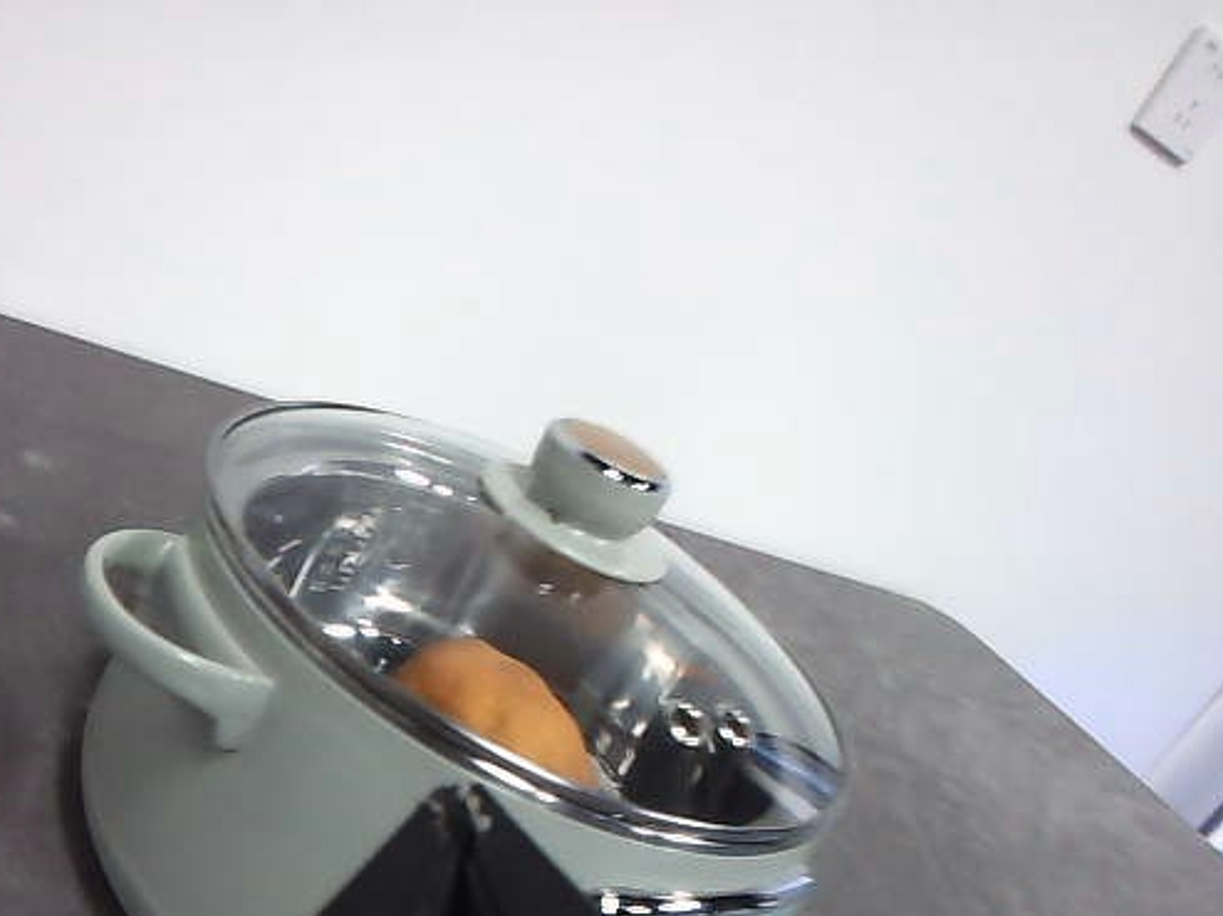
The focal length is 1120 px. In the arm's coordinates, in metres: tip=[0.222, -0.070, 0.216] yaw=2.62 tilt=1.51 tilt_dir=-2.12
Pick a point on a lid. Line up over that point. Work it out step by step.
Lid: at (691, 711)
Going straight down, the gripper lands: below the picture
Offset right in the picture ~ 0.147 m
Offset up in the picture ~ 0.278 m
Picture right, in the arm's axes = (cos(yaw), sin(yaw)) = (cos(2.62), sin(2.62)) = (-0.867, 0.498)
Picture up, in the arm's axes = (-sin(yaw), cos(yaw)) = (-0.498, -0.867)
Move = offset right * picture right + offset up * picture up = 0.147 * (-0.867, 0.498) + 0.278 * (-0.498, -0.867) = (-0.266, -0.168) m
Goal = tip + move = (0.222, -0.070) + (-0.266, -0.168) = (-0.044, -0.238) m
Distance to move = sqrt((-0.266)**2 + (-0.168)**2) = 0.315 m
Lined up before moving (within 0.02 m)? 0.315 >= 0.02, so no
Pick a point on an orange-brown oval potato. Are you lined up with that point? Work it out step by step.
Orange-brown oval potato: at (466, 679)
Going straight down, the gripper lands: below the picture
Offset right in the picture ~ 0.048 m
Offset up in the picture ~ 0.233 m
Picture right, in the arm's axes = (cos(yaw), sin(yaw)) = (cos(2.62), sin(2.62)) = (-0.867, 0.498)
Picture up, in the arm's axes = (-sin(yaw), cos(yaw)) = (-0.498, -0.867)
Move = offset right * picture right + offset up * picture up = 0.048 * (-0.867, 0.498) + 0.233 * (-0.498, -0.867) = (-0.158, -0.178) m
Goal = tip + move = (0.222, -0.070) + (-0.158, -0.178) = (0.064, -0.248) m
Distance to move = sqrt((-0.158)**2 + (-0.178)**2) = 0.238 m
Lined up (within 0.02 m)? 0.238 >= 0.02, so no
